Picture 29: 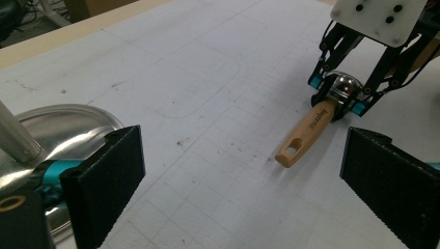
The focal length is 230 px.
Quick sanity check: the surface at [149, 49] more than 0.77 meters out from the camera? No
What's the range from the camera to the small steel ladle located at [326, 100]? Estimated at 0.251 meters.
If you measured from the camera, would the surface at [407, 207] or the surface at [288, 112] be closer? The surface at [407, 207], I think.
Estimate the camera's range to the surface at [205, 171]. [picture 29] I'd say 0.205 meters.
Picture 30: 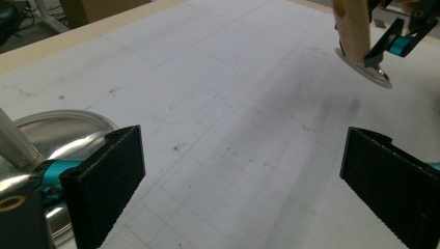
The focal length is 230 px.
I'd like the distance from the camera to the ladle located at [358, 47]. It's roughly 0.188 meters from the lens.
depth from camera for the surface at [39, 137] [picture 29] Estimated at 0.202 meters.
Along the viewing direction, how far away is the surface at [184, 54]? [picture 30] 0.342 meters or so.
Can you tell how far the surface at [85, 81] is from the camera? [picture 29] It's about 0.272 meters away.
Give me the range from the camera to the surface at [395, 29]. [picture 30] Maybe 0.187 meters.
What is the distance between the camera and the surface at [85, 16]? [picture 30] About 1.420 meters.
